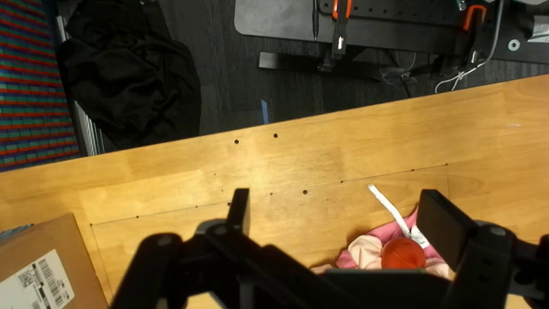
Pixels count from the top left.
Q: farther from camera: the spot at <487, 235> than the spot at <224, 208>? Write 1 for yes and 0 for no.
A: 0
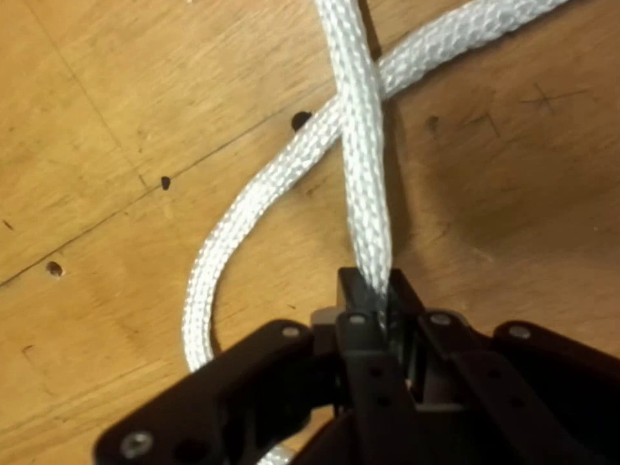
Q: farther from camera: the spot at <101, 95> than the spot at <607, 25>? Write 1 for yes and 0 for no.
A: 1
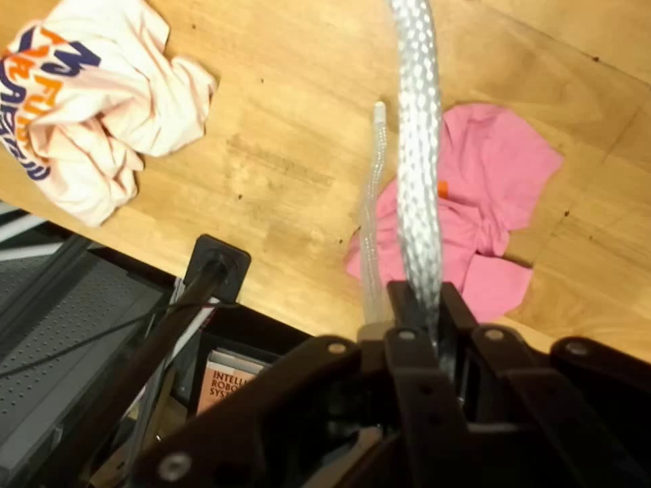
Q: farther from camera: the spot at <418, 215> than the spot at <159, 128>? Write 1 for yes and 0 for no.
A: 0
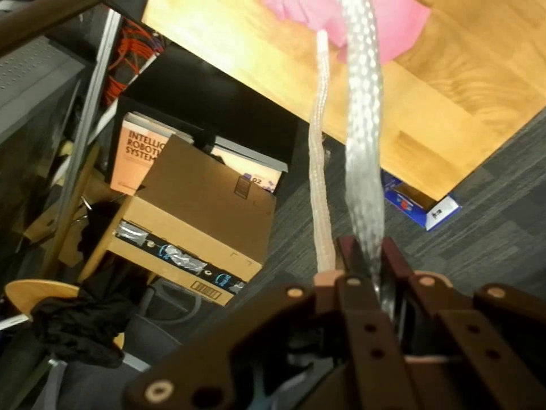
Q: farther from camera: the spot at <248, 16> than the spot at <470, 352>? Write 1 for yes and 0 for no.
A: 1
